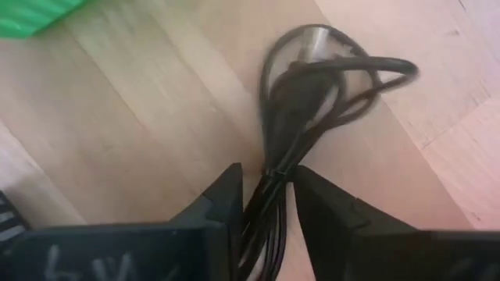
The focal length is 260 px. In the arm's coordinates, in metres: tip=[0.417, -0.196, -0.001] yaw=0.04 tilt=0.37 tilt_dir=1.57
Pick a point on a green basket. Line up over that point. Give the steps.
Green basket: pixel (26, 15)
Spot straight below the gripper: (273, 183)
Offset right in the image ≈ -0.092 m
Offset up in the image ≈ 0.064 m
Image right, in the arm's axes = (cos(yaw), sin(yaw)) = (cos(0.04), sin(0.04)) = (0.999, 0.040)
Image up, in the arm's axes = (-sin(yaw), cos(yaw)) = (-0.040, 0.999)
Move = offset right * image right + offset up * image up = -0.092 * (0.999, 0.040) + 0.064 * (-0.040, 0.999) = (-0.094, 0.060) m
Goal = tip + move = (0.417, -0.196) + (-0.094, 0.060) = (0.323, -0.136) m
Distance to move = sqrt((-0.094)^2 + 0.060^2) = 0.112 m
Lined up to begin with (within 0.02 m)? 0.112 >= 0.02, so no
